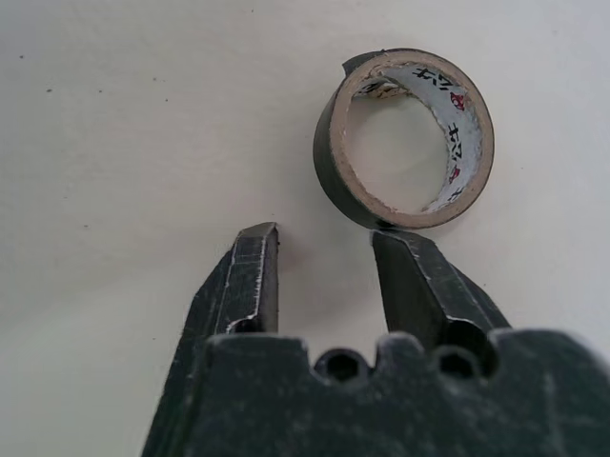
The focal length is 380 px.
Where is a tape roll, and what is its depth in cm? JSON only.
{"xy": [416, 73], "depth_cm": 11.4}
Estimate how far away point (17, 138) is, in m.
0.099
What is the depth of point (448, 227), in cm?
11.7
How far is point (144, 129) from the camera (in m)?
0.106
